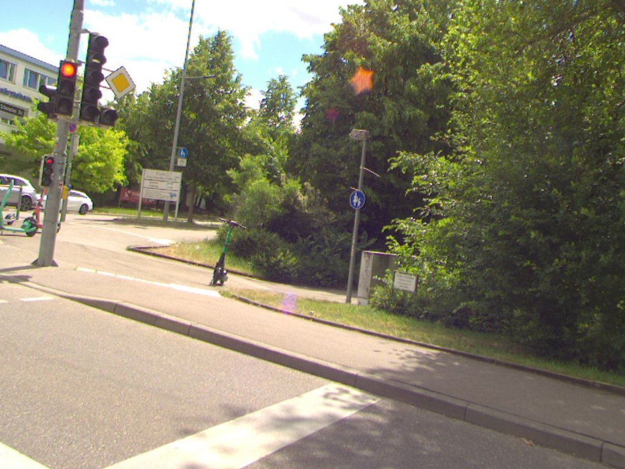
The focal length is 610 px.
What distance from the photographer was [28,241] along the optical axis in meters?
12.6

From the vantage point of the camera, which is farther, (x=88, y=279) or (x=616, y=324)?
(x=88, y=279)

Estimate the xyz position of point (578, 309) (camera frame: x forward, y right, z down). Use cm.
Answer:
(783, 338, 91)

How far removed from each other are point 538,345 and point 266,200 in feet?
43.1

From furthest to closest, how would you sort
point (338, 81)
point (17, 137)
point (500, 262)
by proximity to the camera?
point (17, 137) > point (338, 81) > point (500, 262)

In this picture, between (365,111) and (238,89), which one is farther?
(238,89)

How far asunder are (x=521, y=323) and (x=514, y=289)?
1351 mm

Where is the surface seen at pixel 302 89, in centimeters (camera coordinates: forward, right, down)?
(2947, -50, -685)

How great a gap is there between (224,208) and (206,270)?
4866cm

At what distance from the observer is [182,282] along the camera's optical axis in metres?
11.1

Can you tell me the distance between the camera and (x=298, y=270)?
1936 cm

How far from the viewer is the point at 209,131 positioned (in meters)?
25.7

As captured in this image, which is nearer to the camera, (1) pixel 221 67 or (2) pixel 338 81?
(2) pixel 338 81

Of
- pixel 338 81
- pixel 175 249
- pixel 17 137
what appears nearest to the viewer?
pixel 175 249

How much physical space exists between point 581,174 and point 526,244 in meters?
1.25

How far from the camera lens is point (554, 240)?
765cm

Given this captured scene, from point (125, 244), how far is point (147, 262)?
3.11 metres

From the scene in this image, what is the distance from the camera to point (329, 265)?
806 inches

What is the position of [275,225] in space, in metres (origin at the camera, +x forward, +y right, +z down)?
(20.81, -1.29, -0.32)

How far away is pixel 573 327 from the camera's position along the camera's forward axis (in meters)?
8.42

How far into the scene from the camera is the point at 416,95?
22.2m

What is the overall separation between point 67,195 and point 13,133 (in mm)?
39864

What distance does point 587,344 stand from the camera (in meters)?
7.76
